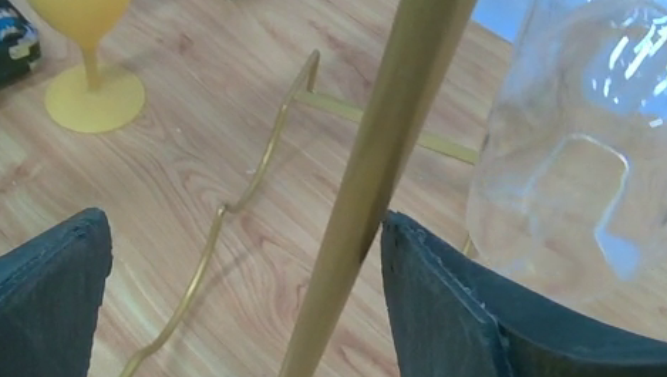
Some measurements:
Q: depth from camera for pixel (x=455, y=353)
I need it in cm. A rough figure will do. Number only.
A: 9
Q: distance camera pixel (x=120, y=308)
I need it in cm. A rough figure will do. Number only.
A: 35
Q: Pixel (x=524, y=357) to pixel (x=120, y=308), how far (cm)? A rough figure will do. Number only.
A: 32
Q: how much deeper in the frame is pixel (x=644, y=285) than pixel (x=138, y=319)
I need it in cm. A rough figure will do. Number only.
A: 9
Q: Pixel (x=524, y=357) and pixel (x=41, y=68): which of them is farther from the lens?
A: pixel (x=41, y=68)
